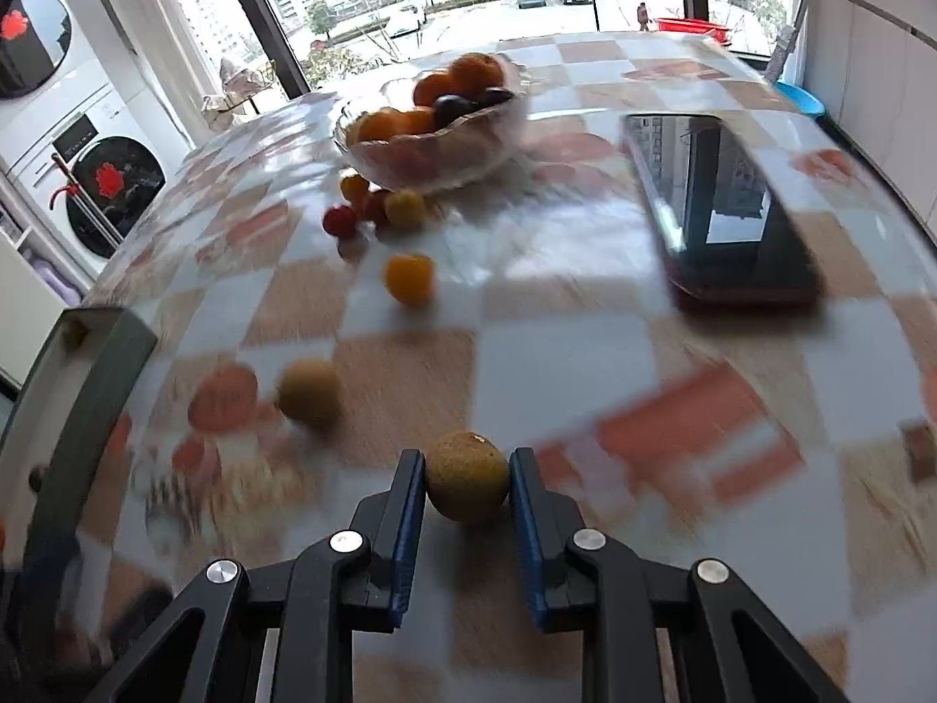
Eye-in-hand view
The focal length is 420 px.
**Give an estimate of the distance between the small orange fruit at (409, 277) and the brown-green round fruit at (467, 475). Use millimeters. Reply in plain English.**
The small orange fruit at (409, 277) and the brown-green round fruit at (467, 475) are 94 mm apart.

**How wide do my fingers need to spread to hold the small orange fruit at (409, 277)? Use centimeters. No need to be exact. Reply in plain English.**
The real-world width of the small orange fruit at (409, 277) is close to 2 cm.

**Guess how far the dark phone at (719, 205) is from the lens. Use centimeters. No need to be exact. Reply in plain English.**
Seen from the camera, the dark phone at (719, 205) lies at a depth of 16 cm.

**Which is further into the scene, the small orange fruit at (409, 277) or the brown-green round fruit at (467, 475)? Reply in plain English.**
Of the small orange fruit at (409, 277) and the brown-green round fruit at (467, 475), the camera is farther from the small orange fruit.

